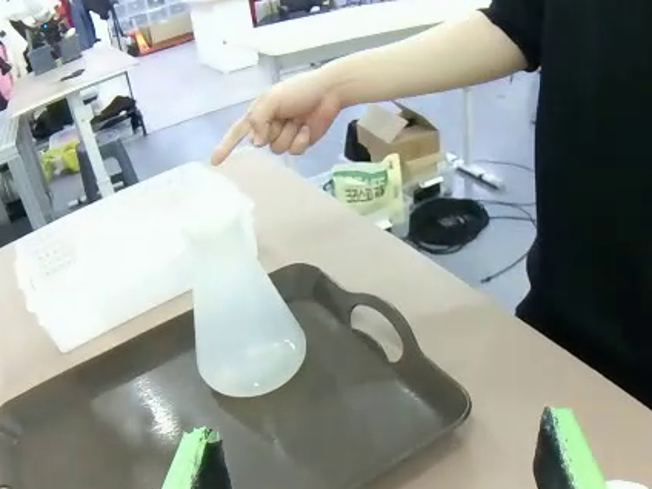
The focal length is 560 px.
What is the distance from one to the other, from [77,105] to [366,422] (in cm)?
225.8

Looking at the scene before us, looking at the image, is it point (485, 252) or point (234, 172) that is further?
point (485, 252)

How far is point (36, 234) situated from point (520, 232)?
75.40 inches

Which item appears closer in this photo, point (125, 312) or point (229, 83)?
point (125, 312)

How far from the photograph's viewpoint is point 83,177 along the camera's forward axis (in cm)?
290.5

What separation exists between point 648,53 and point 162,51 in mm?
8028

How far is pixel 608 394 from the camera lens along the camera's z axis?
0.418 m

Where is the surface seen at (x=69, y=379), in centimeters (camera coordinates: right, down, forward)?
(-26.1, 12.9, 51.1)

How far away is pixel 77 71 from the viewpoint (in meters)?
2.374

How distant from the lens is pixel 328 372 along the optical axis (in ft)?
1.624

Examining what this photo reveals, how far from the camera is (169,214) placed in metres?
0.791

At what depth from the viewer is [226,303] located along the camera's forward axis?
1.447 ft

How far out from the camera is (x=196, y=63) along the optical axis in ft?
20.288

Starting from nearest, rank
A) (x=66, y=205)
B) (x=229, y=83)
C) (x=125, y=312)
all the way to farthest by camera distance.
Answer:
(x=125, y=312) → (x=66, y=205) → (x=229, y=83)

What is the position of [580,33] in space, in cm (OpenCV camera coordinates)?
(21.3, -18.8, 42.2)

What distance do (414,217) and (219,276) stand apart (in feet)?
6.399

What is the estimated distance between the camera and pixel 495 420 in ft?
1.377

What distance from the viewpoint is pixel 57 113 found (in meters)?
4.030

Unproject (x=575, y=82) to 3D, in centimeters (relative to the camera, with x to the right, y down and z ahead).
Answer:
(21.5, -14.7, 44.1)

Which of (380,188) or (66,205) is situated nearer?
(380,188)

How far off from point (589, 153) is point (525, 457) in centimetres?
26.6

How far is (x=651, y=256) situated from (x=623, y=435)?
0.155 m

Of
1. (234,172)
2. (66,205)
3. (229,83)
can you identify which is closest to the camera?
(234,172)
